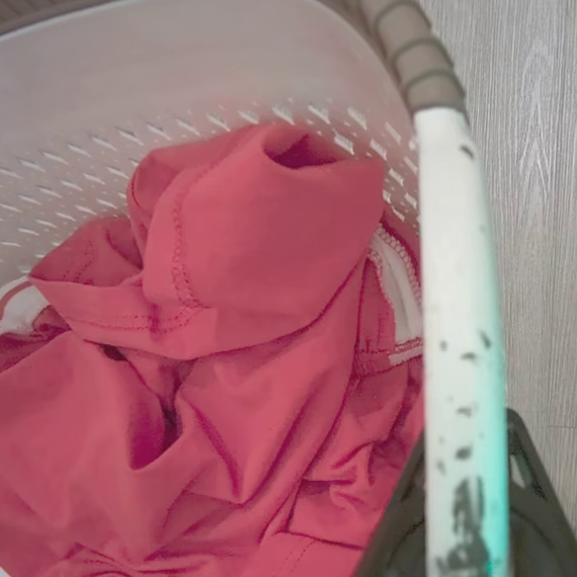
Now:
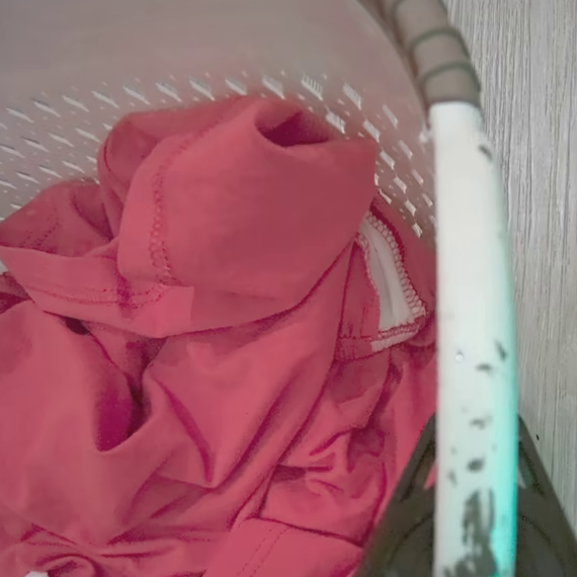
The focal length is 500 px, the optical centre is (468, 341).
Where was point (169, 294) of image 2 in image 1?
moved
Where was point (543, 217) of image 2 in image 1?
out of view
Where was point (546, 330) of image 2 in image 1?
out of view
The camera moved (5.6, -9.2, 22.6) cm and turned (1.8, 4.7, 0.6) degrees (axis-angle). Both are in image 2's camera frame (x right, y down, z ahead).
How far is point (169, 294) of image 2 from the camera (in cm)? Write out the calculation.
Match in image 1: it moved, so can't triangulate
Depth by eye ≈ 15.0 cm
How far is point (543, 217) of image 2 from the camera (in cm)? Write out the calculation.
Match in image 1: out of view, so can't triangulate
Depth by eye ≈ 24.7 cm
